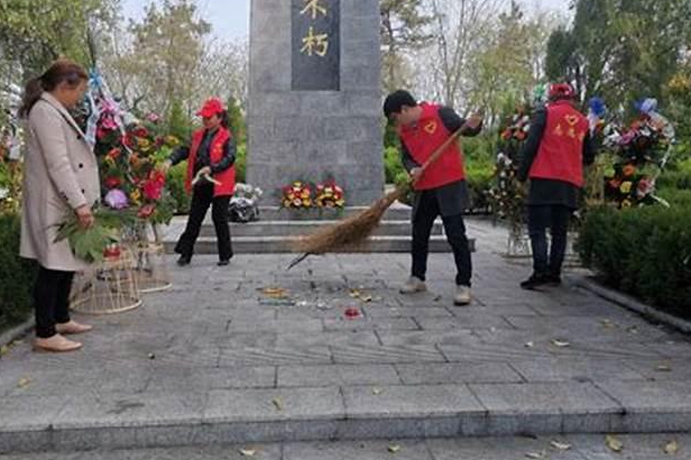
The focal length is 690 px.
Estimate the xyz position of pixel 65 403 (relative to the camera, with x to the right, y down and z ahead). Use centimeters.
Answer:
(-126, 78, 308)

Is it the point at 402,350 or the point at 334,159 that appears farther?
the point at 334,159

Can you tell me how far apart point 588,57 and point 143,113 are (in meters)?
25.6

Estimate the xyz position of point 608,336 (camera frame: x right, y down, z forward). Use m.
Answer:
(1.64, 0.66, 4.35)

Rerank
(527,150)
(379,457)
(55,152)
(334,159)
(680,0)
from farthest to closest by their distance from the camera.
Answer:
(680,0) > (334,159) > (527,150) > (55,152) > (379,457)

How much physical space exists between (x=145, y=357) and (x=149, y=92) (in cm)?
2176

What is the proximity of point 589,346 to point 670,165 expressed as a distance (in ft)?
37.4

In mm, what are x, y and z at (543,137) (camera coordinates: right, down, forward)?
(1590, -744, 5601)

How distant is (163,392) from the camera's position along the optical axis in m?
3.25

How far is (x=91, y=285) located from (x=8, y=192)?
149 cm

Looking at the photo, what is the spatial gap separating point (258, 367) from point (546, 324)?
6.69ft

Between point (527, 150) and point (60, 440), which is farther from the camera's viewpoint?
point (527, 150)

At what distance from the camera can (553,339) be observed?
4.25 metres

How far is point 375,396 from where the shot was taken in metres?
3.20

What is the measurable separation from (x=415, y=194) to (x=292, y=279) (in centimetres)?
157

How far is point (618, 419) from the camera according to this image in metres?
3.07

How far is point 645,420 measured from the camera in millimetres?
3080

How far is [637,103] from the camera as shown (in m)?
6.89

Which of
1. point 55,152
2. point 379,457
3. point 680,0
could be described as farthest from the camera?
point 680,0

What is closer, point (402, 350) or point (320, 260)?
point (402, 350)

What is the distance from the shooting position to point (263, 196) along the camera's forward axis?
376 inches

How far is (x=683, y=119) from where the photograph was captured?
20.3m

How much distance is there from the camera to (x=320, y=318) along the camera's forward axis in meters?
4.82
